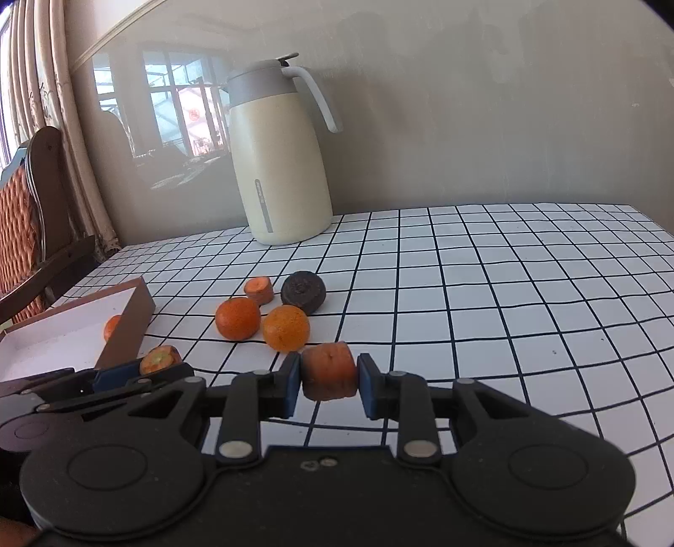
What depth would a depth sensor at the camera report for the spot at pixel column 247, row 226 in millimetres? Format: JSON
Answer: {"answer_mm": 607}
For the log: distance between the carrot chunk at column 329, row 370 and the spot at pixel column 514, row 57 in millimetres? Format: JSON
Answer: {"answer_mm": 544}
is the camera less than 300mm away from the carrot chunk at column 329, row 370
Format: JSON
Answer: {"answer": true}
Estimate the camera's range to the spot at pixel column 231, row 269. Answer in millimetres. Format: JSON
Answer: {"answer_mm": 417}
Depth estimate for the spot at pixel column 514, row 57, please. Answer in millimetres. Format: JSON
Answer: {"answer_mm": 337}
